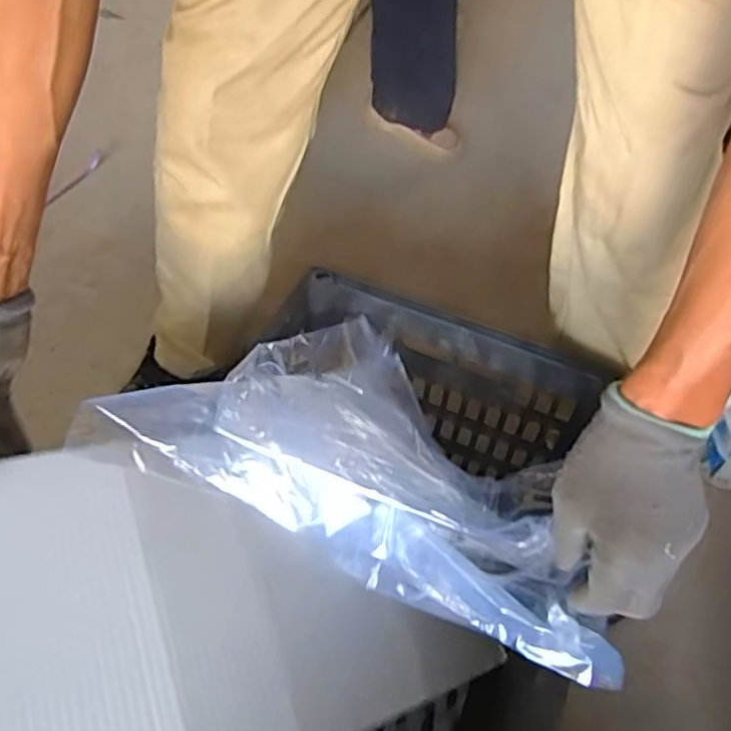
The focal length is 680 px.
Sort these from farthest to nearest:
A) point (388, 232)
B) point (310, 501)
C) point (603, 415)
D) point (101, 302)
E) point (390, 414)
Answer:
point (388, 232) > point (101, 302) > point (390, 414) > point (310, 501) > point (603, 415)

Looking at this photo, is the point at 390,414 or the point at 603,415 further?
the point at 390,414

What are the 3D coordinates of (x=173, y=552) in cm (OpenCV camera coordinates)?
(-14.0, 13.6, 49.5)

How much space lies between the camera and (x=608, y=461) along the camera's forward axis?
41.4cm

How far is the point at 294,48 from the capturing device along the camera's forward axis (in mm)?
544

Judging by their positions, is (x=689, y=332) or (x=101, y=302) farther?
(x=101, y=302)

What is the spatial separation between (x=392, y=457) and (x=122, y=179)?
0.828m

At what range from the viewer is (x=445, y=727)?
26.64 inches

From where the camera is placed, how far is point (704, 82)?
1.504 ft

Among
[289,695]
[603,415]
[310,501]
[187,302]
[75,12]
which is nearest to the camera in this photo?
[75,12]

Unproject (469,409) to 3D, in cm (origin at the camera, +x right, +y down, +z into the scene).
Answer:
(11.6, 4.9, 75.1)

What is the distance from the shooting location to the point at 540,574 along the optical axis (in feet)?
1.716

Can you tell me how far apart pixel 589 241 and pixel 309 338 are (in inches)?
10.75

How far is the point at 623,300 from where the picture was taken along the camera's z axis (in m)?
0.595

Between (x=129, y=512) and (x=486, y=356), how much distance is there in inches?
14.43

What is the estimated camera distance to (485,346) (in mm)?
662

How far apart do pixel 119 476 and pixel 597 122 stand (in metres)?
0.446

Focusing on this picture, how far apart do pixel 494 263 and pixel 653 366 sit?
2.657 ft

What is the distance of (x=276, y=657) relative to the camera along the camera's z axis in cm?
49.1

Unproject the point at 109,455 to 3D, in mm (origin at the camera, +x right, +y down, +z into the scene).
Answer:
(-191, 67, 506)

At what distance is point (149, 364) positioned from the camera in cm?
86.7

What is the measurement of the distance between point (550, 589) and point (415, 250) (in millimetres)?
810

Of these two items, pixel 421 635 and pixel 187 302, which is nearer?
pixel 421 635
